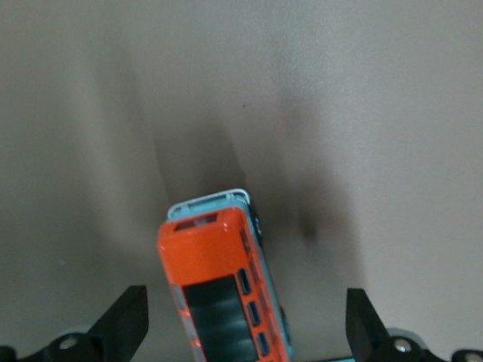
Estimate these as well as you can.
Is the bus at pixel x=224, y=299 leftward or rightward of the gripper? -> left
